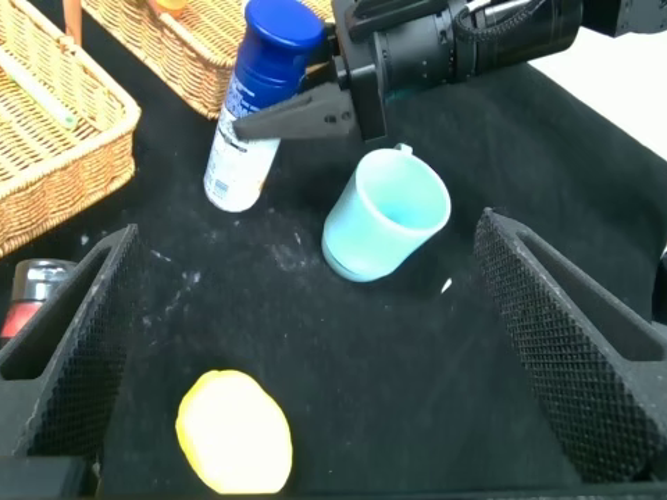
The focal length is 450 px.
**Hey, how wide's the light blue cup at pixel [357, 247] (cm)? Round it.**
7cm

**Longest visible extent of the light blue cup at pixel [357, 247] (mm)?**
112mm

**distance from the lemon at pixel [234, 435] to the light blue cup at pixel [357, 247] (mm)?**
175mm

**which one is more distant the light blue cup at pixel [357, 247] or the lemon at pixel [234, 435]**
the light blue cup

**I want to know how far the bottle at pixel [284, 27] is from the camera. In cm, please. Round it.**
26cm

